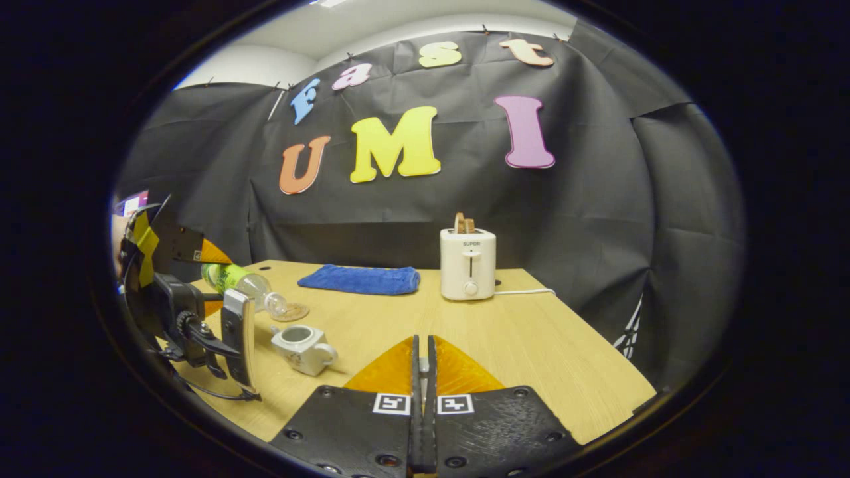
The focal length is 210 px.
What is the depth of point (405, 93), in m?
0.650
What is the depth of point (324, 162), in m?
0.775
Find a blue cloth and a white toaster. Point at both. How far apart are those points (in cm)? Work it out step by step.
Blue cloth: at (349, 279), depth ≈ 57.2 cm
White toaster: at (467, 249), depth ≈ 43.8 cm
Difference in the image plane ≈ 32.6 cm
Depth difference = 57.2 - 43.8 = 13.4 cm
Distance = sqrt(difference in the image plane^2 + depth difference^2) = sqrt(32.6^2 + 13.4^2) = 35.2 cm
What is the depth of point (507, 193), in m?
0.598
